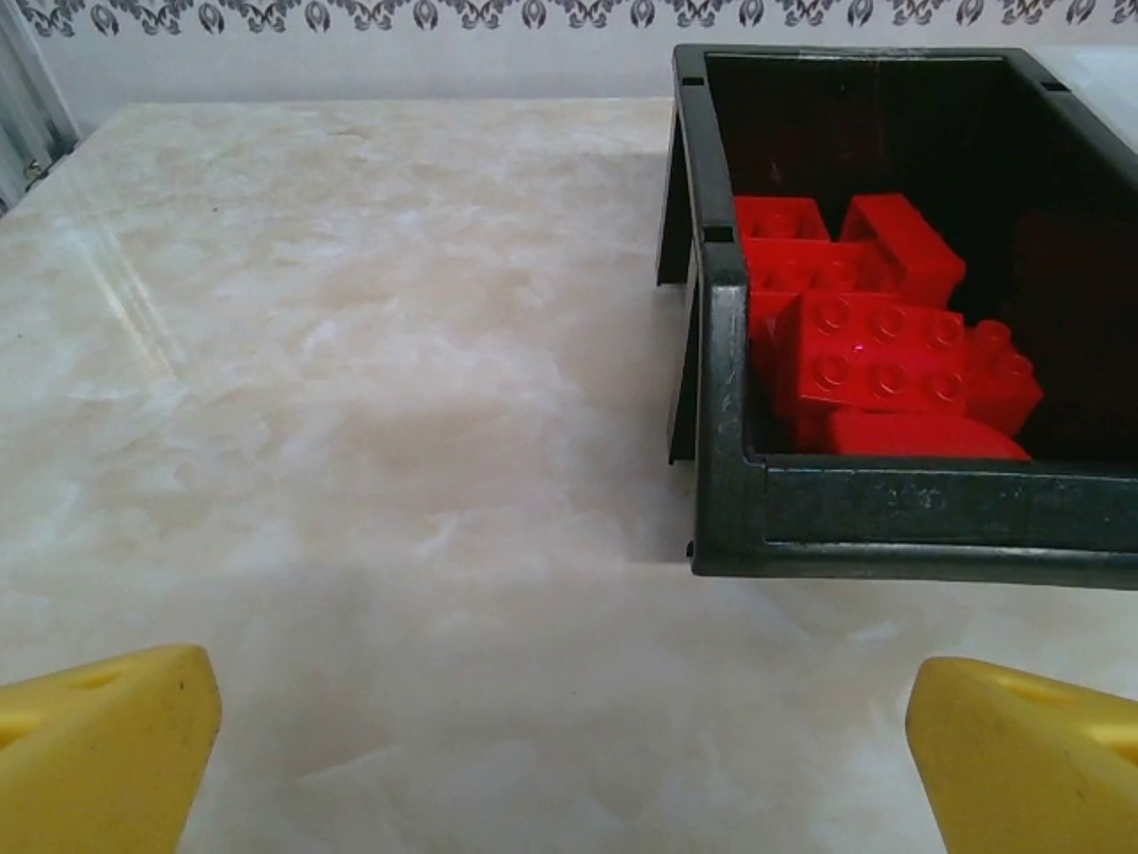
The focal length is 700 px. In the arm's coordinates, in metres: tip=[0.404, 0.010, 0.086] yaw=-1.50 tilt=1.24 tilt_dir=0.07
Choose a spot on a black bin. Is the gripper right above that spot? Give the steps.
Black bin: at (1025, 182)
Going straight down, the gripper lands at: (557, 845)
Gap right in the picture ~ 0.145 m
Gap up in the picture ~ 0.169 m
Picture right, in the arm's axes = (cos(yaw), sin(yaw)) = (cos(-1.50), sin(-1.50)) = (0.071, -0.997)
Picture up, in the arm's axes = (-sin(yaw), cos(yaw)) = (0.997, 0.071)
Move = gap right * picture right + gap up * picture up = 0.145 * (0.071, -0.997) + 0.169 * (0.997, 0.071) = (0.179, -0.133) m
Goal = tip + move = (0.404, 0.010) + (0.179, -0.133) = (0.583, -0.123) m
Distance to move = sqrt(0.179**2 + (-0.133)**2) = 0.223 m
Lined up (within 0.02 m)? 0.223 >= 0.02, so no
